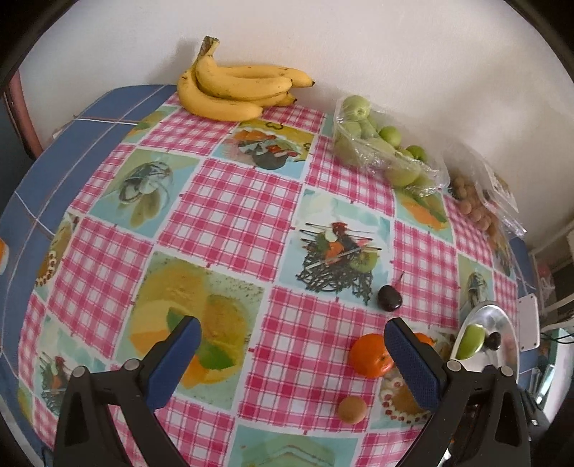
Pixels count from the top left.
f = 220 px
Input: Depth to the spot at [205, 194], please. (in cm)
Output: 22.5 centimeters
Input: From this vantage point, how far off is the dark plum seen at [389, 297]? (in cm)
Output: 19.8 centimeters
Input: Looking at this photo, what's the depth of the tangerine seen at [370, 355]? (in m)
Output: 0.159 meters
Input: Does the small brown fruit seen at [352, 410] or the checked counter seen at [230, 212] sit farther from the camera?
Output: The checked counter
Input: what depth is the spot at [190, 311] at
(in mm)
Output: 175 millimeters
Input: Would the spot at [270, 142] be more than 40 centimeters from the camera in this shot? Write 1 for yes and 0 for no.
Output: 0
